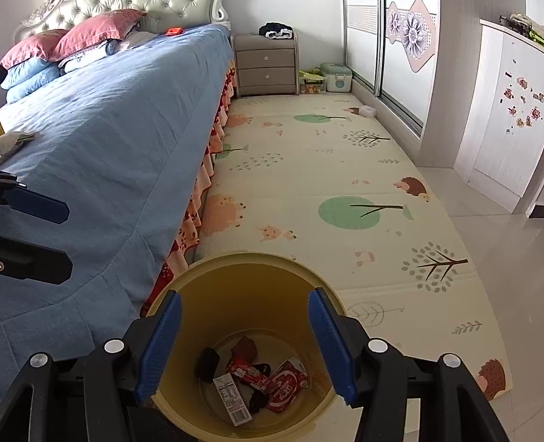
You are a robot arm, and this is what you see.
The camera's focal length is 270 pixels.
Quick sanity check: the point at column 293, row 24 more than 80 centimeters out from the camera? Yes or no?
Yes
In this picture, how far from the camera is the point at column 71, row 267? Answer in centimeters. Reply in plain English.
The camera is separated from the point at column 71, row 267 by 10.6 centimeters.
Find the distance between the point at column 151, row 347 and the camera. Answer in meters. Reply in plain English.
The point at column 151, row 347 lies at roughly 0.075 meters from the camera.
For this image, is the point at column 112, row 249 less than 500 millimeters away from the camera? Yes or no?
Yes
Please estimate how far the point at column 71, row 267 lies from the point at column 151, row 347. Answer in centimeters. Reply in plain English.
Between the point at column 71, row 267 and the point at column 151, row 347, the distance is 7.0 centimeters.
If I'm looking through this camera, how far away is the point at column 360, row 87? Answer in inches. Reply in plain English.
The camera sees the point at column 360, row 87 at a depth of 63.6 inches.
